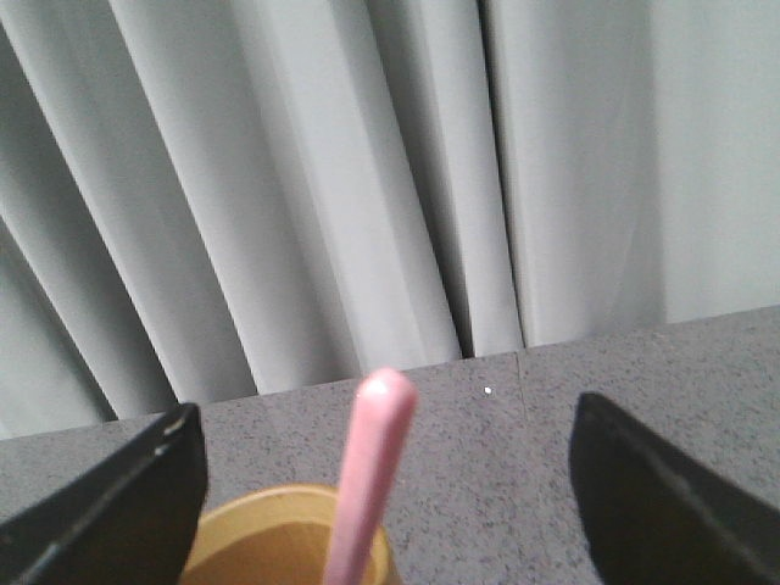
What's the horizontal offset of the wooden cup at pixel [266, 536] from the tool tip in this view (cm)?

Around 4.3 centimeters left.

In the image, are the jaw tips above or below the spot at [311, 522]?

The jaw tips appear above the spot at [311, 522] in the image.

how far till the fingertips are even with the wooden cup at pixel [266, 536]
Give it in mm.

58 millimeters along the approach axis.

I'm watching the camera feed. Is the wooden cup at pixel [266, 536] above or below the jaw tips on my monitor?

In the image, the wooden cup at pixel [266, 536] is below the jaw tips.

